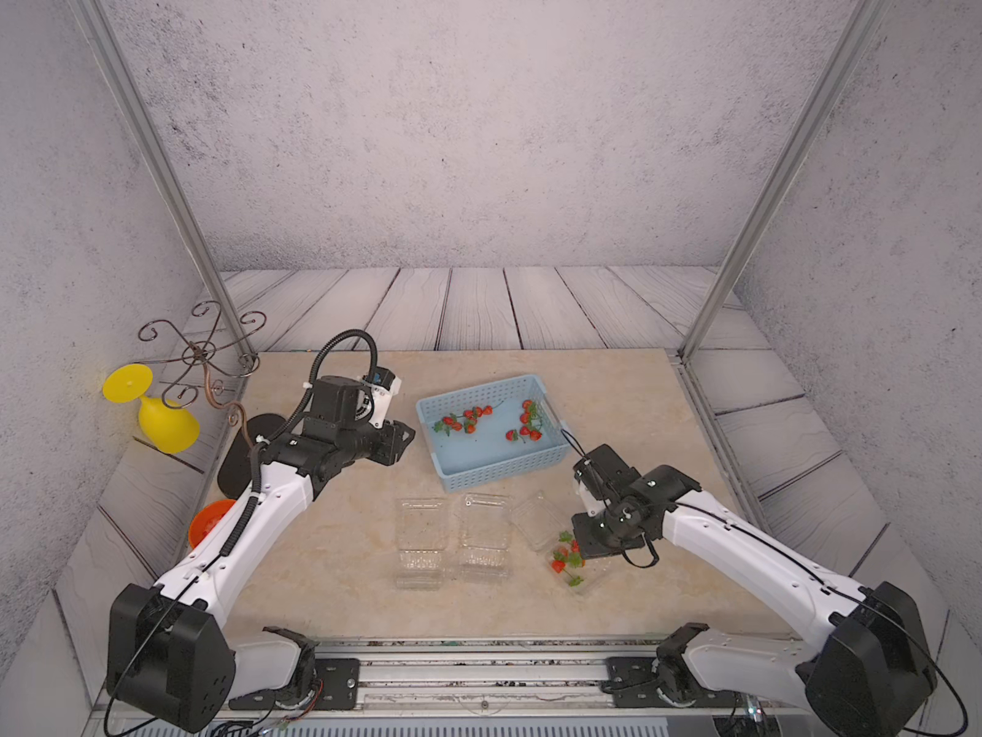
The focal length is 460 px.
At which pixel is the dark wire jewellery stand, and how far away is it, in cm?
(202, 349), 80.2 cm
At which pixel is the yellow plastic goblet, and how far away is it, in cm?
(167, 426), 78.9 cm
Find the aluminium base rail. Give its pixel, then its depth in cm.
(445, 672), 76.0 cm
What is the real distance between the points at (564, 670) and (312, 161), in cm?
102.6
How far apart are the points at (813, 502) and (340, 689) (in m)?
0.898
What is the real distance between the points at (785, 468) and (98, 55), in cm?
142.6
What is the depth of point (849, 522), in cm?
79.0
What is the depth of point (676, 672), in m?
0.647
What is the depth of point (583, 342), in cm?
125.1
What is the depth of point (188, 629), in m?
0.392
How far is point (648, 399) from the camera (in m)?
1.143
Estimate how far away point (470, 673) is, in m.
0.760
